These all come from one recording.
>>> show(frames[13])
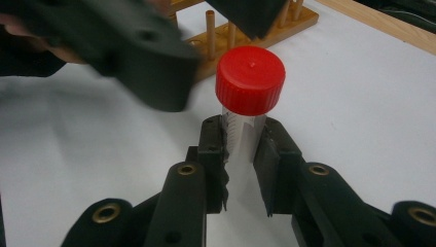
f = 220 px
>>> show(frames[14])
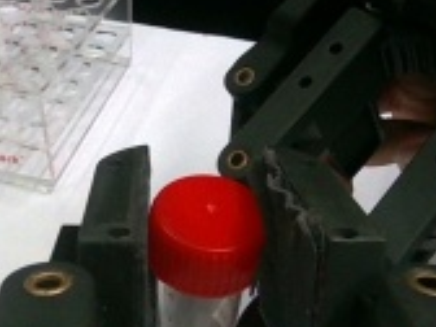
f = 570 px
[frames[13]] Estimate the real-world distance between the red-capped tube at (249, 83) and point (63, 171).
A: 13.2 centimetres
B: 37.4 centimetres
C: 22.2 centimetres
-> C
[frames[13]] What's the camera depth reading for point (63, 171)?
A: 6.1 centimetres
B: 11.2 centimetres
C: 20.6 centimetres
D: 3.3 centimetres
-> C
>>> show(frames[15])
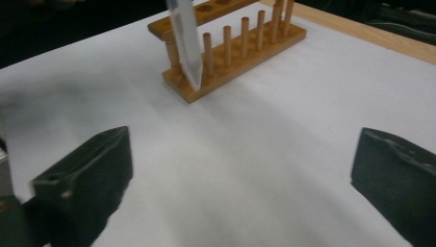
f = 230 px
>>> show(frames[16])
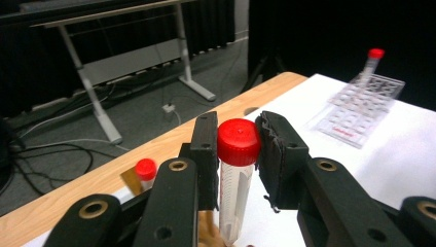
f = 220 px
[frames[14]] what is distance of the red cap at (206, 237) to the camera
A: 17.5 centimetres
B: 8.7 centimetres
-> B
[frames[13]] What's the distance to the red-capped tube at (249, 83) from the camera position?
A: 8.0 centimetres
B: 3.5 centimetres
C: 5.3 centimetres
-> C
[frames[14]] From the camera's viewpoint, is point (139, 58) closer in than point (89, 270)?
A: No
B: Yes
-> A
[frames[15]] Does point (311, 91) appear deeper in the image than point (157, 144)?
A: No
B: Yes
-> B
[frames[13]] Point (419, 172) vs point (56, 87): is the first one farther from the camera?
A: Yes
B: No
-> B
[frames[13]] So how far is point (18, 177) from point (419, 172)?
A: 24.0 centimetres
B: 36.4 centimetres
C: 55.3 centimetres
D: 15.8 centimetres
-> B
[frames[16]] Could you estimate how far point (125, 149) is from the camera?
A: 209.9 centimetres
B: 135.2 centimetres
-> B
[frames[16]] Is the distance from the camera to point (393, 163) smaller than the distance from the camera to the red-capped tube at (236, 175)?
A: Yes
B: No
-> B
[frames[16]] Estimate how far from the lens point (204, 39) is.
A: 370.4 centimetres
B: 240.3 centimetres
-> B
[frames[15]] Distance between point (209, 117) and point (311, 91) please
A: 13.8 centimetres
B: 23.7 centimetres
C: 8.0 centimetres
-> A
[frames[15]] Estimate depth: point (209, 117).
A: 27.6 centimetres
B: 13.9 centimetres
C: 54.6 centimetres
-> A
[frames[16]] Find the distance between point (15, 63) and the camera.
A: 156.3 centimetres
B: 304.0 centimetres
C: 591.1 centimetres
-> A
